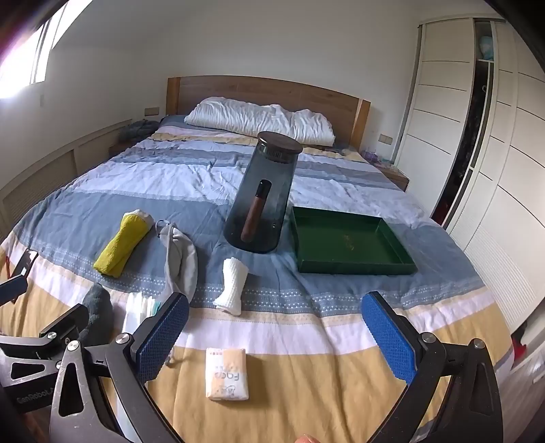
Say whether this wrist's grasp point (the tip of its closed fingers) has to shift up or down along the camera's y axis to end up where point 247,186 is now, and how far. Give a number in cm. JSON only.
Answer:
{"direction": "up", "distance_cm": 13.7}

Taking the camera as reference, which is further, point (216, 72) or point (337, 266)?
point (216, 72)

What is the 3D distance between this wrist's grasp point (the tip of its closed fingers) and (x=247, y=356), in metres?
0.22

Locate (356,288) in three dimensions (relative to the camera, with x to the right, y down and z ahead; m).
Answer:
(0.175, 0.120, 0.435)

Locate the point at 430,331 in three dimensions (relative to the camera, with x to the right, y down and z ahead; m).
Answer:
(0.347, 0.219, 0.350)

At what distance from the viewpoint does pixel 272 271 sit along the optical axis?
17.32 inches

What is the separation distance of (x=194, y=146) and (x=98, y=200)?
29.58 inches

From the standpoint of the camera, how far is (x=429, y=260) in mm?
566

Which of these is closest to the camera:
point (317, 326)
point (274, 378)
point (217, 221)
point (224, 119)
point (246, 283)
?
point (274, 378)

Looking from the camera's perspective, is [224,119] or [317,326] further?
[224,119]

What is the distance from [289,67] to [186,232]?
186.8 cm

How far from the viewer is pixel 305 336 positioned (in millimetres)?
325

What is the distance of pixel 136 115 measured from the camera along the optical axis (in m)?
1.59

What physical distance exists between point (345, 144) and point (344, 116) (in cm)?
31.9

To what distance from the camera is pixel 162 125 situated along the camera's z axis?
141.1cm

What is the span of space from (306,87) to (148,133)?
4.891ft

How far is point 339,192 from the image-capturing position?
885 millimetres

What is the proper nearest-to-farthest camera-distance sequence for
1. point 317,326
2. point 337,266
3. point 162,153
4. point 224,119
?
point 317,326, point 337,266, point 162,153, point 224,119

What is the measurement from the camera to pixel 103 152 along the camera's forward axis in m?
1.31

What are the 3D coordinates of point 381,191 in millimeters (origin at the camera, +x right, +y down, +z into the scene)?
(552, -226, 1017)

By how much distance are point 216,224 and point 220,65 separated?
70.74 inches

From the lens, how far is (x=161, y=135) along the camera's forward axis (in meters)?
1.32

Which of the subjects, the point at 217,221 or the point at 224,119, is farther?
the point at 224,119

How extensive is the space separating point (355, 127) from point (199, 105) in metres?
1.45

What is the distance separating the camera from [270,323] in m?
0.34

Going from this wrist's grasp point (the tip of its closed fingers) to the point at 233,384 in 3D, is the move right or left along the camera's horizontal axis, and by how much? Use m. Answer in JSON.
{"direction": "left", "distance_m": 0.057}

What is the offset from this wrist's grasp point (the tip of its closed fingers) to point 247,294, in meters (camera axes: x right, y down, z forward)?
(-0.053, 0.073, 0.247)
